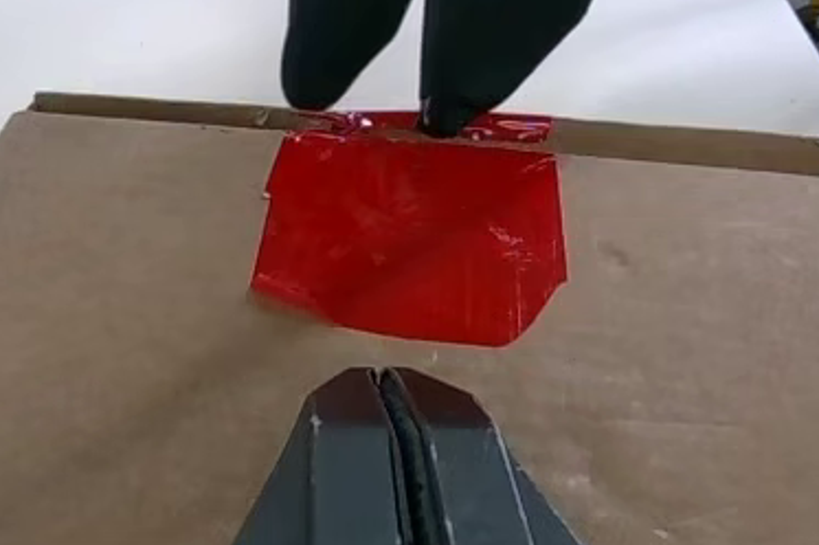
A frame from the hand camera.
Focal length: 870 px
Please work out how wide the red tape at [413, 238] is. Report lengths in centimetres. roughly 4.3 cm
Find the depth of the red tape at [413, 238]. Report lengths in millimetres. The camera is 126 mm from the red tape at [413, 238].
